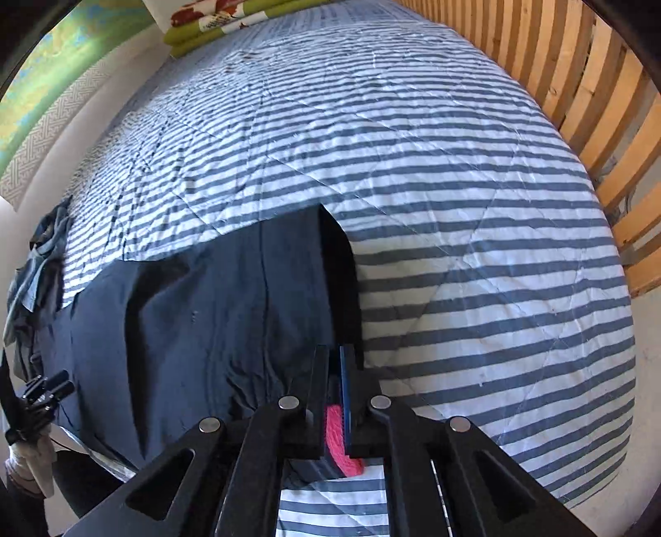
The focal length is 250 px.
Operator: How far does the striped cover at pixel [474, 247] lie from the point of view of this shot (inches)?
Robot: 6.9in.
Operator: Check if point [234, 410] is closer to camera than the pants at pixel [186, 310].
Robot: Yes.
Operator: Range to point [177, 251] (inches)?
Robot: 9.4in.
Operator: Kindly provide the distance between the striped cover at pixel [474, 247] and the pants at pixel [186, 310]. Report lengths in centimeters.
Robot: 24.5cm.
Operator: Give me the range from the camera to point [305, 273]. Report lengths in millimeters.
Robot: 159mm.
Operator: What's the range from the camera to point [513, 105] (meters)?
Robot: 0.209m.
